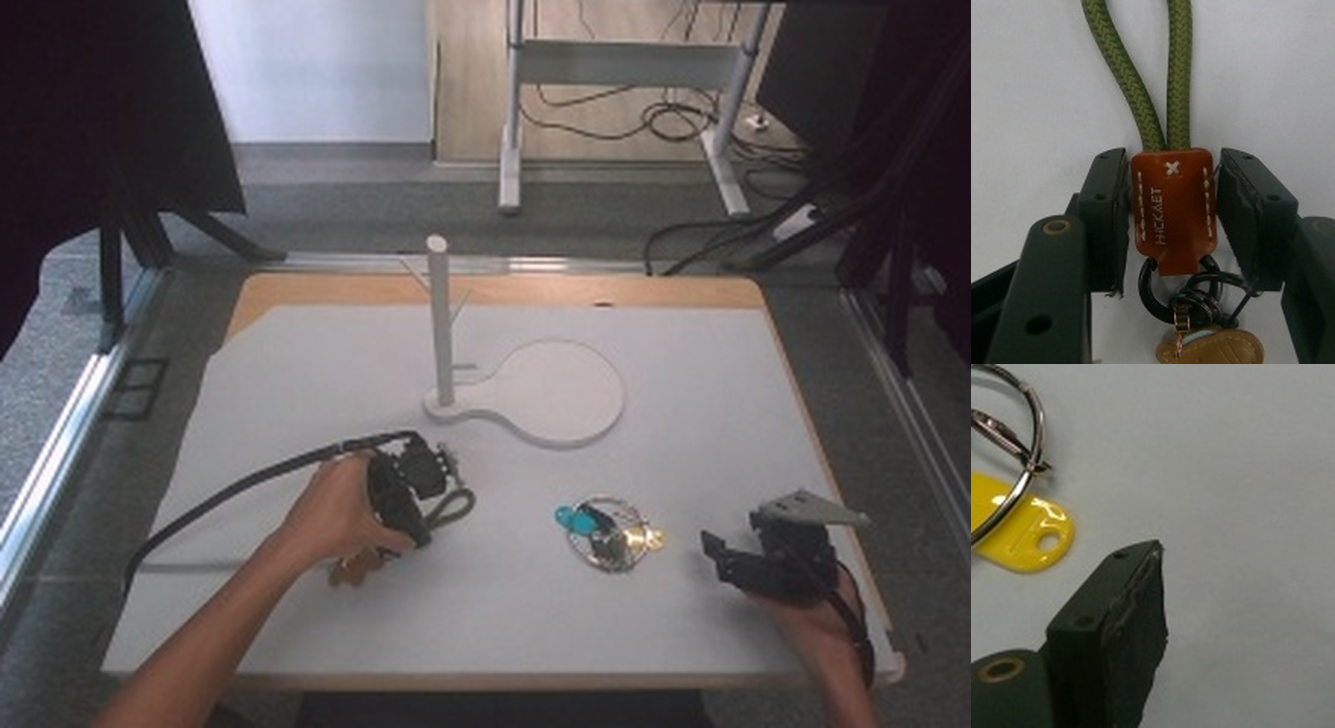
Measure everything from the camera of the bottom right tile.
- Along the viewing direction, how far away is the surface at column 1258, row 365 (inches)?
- The surface at column 1258, row 365 sits about 6.6 in away.
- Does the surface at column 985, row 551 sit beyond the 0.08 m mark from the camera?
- Yes
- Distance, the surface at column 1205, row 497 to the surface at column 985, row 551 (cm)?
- Estimated: 6.4 cm.
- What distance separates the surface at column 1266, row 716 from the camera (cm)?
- 10.9 cm, roughly.
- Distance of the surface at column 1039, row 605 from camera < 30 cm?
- Yes
